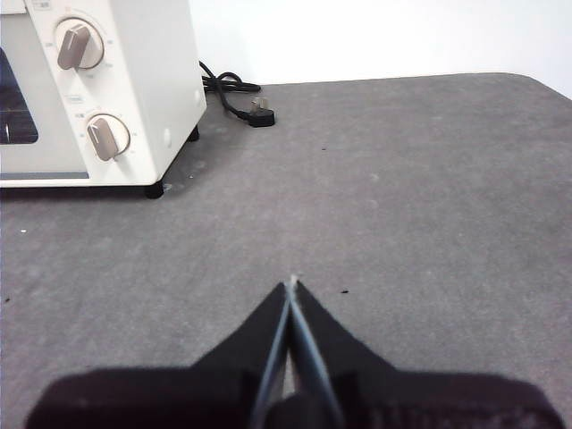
> At what distance from the camera does the oven @ [99, 89] appear? Tell me briefly.
Looks like 0.325 m.
> please estimate depth for the spot at [504, 105]
Tell me briefly.
0.581 m.
> Is the spot at [461, 119] located more distant from the camera compared to the spot at [323, 188]? Return a boolean.
True
> Estimate the camera's range to the spot at [267, 58]. Tell me briefly.
0.694 m or so.
